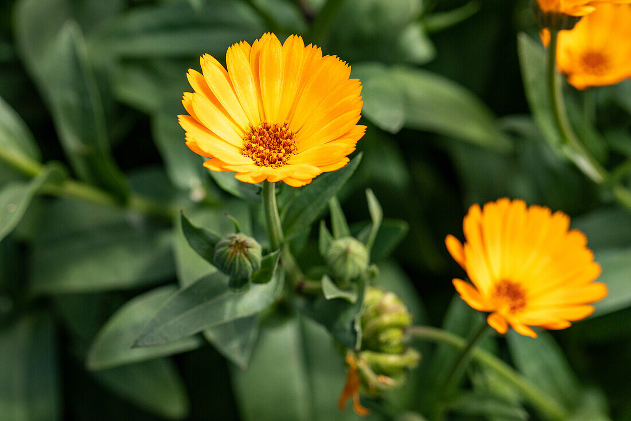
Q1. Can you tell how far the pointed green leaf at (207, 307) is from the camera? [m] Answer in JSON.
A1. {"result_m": 0.231}

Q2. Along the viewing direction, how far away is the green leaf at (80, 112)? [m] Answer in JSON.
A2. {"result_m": 0.305}

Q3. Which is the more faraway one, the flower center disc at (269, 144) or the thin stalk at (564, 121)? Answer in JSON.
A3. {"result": "thin stalk"}

